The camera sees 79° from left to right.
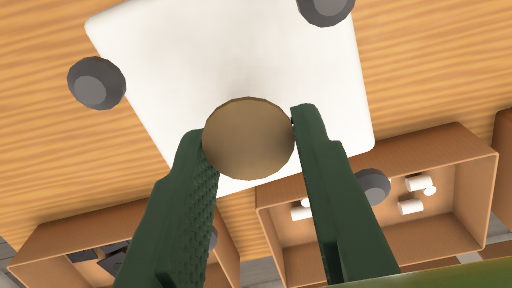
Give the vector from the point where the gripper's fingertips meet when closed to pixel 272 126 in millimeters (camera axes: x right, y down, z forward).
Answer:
(7, 2, -32)

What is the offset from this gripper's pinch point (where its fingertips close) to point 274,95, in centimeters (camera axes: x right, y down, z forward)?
(1.1, -1.6, 1.5)

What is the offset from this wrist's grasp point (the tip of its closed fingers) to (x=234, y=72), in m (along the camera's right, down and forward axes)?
(-0.009, -0.027, 0.008)

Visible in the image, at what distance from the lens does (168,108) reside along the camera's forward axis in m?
0.163

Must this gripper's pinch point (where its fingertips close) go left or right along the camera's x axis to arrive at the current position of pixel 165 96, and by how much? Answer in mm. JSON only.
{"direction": "left", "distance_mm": 45}

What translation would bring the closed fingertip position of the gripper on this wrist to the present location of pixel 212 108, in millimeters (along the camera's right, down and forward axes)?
(-21, -10, 18)

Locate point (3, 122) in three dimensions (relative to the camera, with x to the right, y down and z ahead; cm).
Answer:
(-52.7, -4.5, 65.2)

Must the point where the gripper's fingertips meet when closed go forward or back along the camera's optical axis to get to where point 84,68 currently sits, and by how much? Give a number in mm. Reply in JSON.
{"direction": "back", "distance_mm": 46}

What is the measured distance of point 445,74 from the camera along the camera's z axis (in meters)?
0.630

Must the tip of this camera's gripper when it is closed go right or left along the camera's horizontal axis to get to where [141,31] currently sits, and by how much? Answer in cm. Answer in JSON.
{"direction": "left", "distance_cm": 5.1}

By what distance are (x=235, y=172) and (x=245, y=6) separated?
0.074 meters

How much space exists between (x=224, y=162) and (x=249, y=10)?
0.070 meters

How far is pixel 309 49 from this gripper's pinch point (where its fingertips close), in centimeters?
4.6

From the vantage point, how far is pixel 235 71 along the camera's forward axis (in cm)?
15.4

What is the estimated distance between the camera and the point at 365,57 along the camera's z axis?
60.7cm

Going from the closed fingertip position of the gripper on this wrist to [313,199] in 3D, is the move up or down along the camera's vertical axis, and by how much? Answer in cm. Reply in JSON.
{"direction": "down", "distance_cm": 2.3}

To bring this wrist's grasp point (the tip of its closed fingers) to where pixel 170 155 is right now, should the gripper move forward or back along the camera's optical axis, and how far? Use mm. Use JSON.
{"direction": "forward", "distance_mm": 32}

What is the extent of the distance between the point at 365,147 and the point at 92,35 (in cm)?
15.2

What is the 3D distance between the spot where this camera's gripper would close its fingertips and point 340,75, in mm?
52

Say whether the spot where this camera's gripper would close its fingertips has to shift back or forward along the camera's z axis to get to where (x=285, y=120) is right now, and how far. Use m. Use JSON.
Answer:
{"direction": "back", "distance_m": 0.031}
